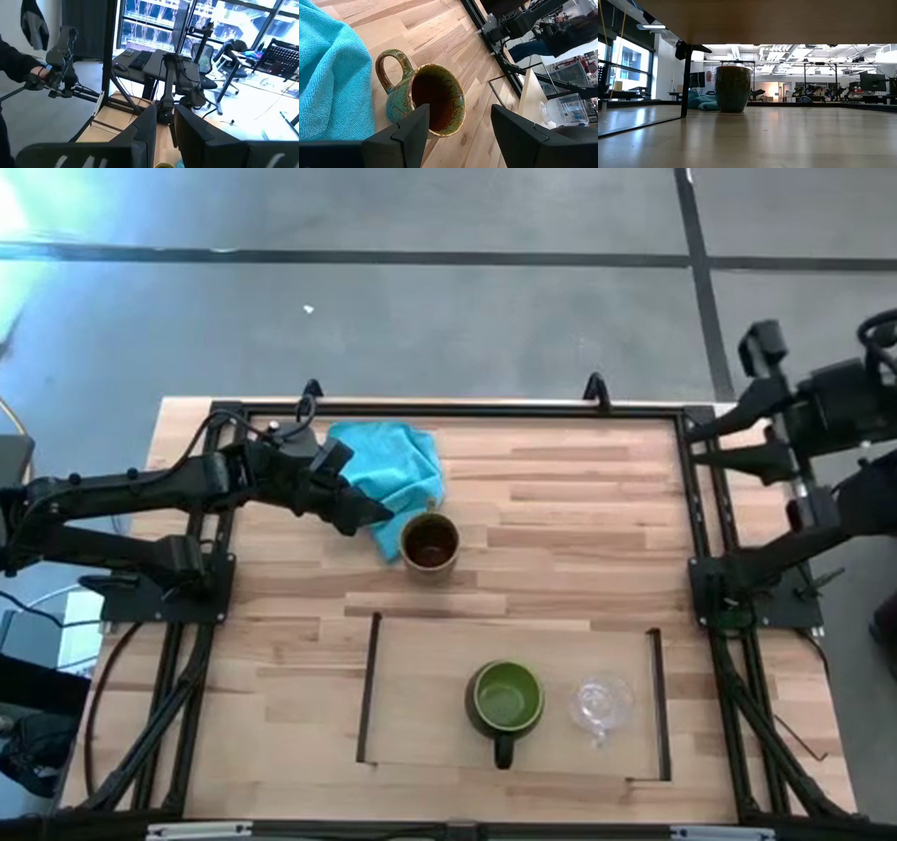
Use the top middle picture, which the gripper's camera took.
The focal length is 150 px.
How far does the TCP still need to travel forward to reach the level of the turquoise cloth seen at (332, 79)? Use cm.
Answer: 9.4 cm
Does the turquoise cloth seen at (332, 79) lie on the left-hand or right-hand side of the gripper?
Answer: Left
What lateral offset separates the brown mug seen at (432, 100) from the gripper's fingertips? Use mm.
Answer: Left 41 mm
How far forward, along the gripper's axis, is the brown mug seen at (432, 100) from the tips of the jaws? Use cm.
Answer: 14.7 cm
